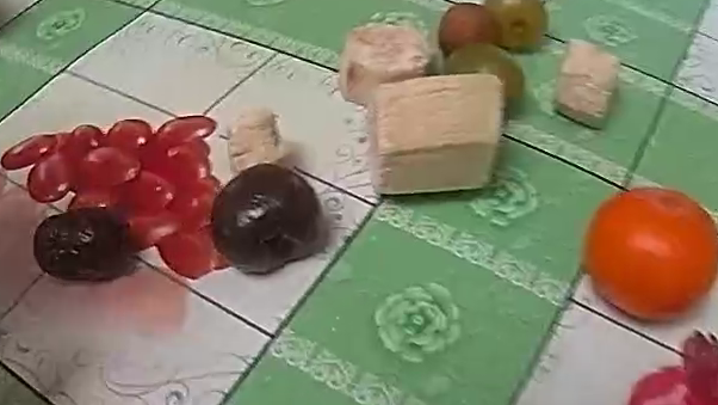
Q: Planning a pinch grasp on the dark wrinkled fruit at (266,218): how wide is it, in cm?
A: 2.9 cm
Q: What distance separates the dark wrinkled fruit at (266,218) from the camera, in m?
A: 0.177 m
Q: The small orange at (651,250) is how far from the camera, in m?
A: 0.164 m
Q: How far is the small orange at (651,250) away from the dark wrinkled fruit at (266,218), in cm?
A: 9.3 cm
